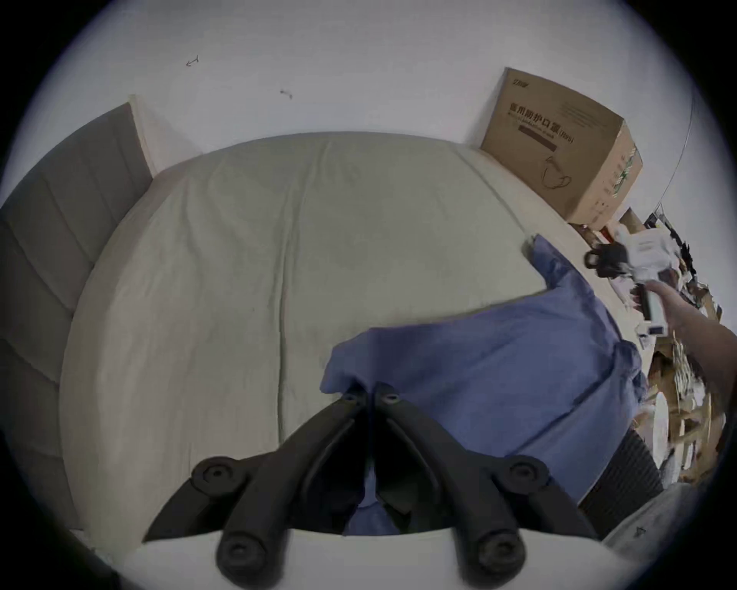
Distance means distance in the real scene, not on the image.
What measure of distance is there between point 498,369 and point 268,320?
0.879ft

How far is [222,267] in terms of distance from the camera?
0.268m

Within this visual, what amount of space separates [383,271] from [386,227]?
9.5cm

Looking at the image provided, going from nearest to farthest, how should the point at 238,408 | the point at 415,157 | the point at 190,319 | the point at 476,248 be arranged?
the point at 238,408 < the point at 190,319 < the point at 476,248 < the point at 415,157

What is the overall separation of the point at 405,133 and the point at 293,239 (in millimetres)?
793

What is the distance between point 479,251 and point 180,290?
1.576 feet

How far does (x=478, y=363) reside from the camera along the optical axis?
0.208 metres

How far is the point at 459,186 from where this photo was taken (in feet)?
1.592

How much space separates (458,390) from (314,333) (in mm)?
162

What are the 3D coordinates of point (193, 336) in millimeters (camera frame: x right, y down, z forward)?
(-213, 49, 208)

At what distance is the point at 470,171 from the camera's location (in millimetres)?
581

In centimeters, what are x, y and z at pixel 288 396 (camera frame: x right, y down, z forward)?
(-8.0, 9.9, 19.2)

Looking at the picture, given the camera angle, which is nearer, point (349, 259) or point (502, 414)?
point (502, 414)

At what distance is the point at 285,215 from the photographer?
0.342m

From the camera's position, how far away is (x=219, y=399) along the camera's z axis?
6.94 inches

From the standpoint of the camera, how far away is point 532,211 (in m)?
0.505

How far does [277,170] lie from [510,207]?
1.984 feet

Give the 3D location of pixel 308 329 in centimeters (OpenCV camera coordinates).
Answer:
(-6.6, 3.7, 23.4)

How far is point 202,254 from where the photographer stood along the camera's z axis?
0.913 feet

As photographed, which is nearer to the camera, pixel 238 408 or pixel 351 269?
pixel 238 408

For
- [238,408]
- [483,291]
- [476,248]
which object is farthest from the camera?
[476,248]

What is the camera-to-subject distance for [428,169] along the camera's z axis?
0.522m

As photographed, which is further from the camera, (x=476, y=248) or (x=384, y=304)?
(x=476, y=248)
